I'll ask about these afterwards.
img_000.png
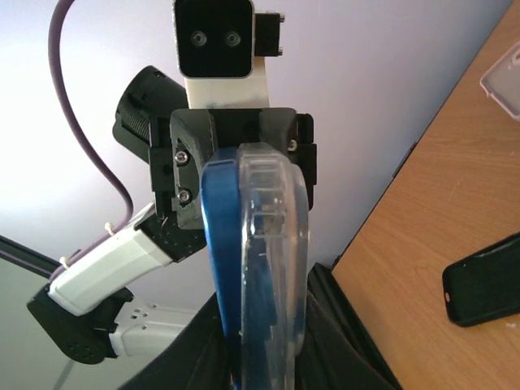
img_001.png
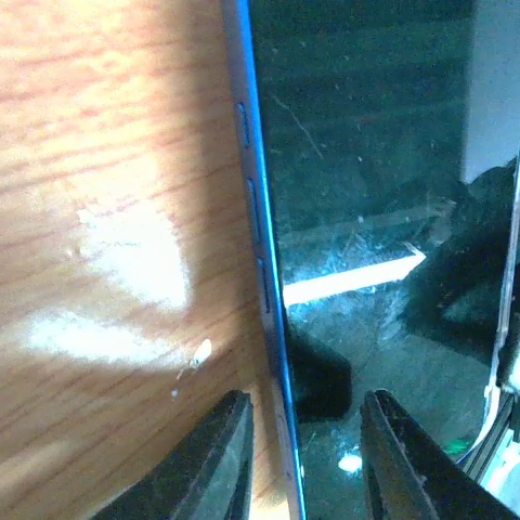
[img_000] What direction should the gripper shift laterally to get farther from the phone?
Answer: left
